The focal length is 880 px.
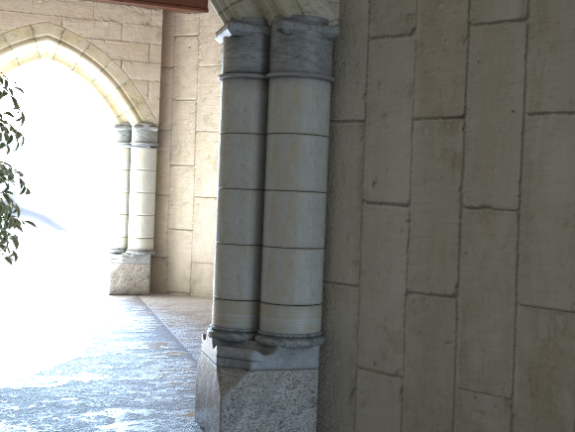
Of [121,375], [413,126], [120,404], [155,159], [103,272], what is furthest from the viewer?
[103,272]

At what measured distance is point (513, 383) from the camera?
10.0 feet

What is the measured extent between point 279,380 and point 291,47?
1351 millimetres

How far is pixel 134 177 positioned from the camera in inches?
362

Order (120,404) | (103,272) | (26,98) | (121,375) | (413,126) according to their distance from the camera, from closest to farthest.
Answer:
(413,126) → (120,404) → (121,375) → (26,98) → (103,272)

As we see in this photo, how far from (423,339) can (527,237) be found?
61 cm

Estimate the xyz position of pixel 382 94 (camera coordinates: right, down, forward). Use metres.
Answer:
(0.38, -0.49, 3.53)

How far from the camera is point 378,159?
139 inches

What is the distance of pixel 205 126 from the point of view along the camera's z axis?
9.20 m

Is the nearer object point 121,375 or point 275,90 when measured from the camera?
point 275,90

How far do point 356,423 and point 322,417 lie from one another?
20cm

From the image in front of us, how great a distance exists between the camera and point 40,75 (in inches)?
422

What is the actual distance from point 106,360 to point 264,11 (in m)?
2.71

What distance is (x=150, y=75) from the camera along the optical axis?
30.2ft

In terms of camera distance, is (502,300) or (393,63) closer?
(502,300)

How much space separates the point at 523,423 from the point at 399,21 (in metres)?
1.62

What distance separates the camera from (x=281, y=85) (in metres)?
3.58

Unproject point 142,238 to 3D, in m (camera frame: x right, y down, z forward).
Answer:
(-1.48, 0.23, 9.18)

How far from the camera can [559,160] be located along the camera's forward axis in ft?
9.68

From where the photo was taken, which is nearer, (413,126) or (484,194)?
(484,194)

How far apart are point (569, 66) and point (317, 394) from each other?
165 cm

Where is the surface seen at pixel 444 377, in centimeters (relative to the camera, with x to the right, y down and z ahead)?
(60, 61, 328)

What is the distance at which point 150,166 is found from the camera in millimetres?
9202
